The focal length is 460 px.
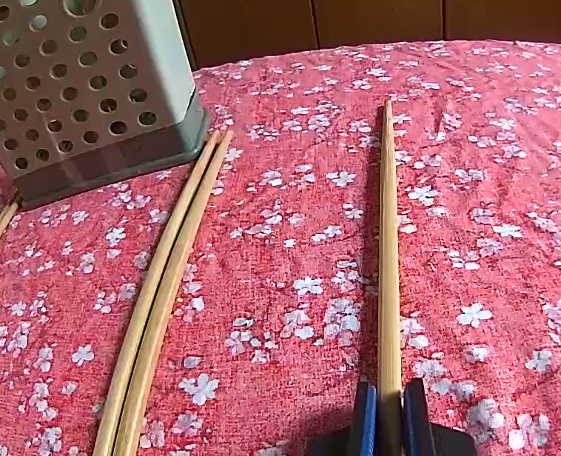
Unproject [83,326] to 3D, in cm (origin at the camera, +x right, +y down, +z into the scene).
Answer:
(-8.5, 3.8, 17.7)

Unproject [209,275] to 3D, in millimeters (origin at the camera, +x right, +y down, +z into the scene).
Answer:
(-28, 18, 180)

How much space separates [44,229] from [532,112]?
28.4cm

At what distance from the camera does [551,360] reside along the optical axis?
0.384 feet

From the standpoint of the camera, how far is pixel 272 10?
1249 millimetres

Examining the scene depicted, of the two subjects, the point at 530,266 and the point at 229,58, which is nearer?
the point at 530,266

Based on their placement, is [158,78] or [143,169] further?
[143,169]

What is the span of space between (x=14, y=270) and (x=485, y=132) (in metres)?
0.26

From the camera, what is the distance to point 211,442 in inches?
5.03

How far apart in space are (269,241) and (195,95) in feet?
0.41

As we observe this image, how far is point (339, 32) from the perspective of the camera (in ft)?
4.21

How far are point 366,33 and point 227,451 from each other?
1354 mm

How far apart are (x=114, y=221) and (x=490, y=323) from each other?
183 millimetres

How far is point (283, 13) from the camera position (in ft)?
4.12

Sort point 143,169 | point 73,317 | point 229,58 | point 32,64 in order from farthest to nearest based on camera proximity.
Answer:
point 229,58 → point 143,169 → point 32,64 → point 73,317

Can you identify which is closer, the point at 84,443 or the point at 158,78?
the point at 84,443

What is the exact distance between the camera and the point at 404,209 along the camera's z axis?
183 millimetres

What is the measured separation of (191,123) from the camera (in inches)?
9.84

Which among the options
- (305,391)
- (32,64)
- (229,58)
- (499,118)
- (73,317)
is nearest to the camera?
(305,391)

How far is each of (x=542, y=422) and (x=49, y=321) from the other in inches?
7.72

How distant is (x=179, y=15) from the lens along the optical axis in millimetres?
1264

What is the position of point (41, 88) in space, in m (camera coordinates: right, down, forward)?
(-0.131, -0.076, 0.214)

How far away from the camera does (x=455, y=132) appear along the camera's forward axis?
0.22 metres
